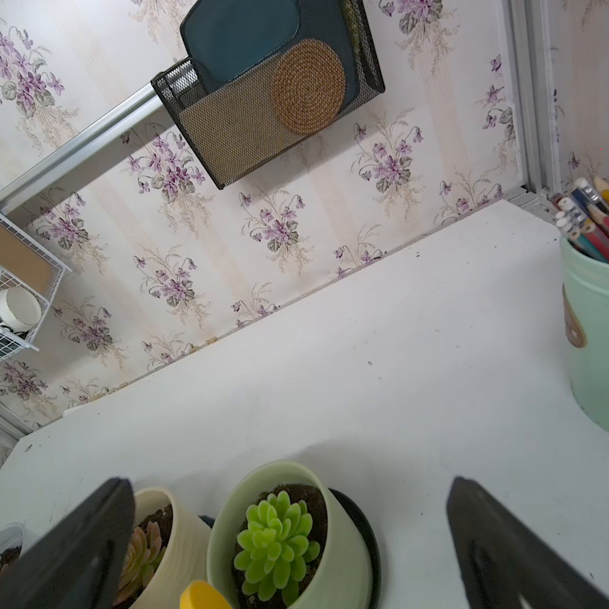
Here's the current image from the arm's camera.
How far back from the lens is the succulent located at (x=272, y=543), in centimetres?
23.6 cm

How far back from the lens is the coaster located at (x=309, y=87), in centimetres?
44.1 cm

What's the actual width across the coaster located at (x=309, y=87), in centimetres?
9.4 cm

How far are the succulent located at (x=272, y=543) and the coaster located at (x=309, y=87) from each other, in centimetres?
46.4 cm

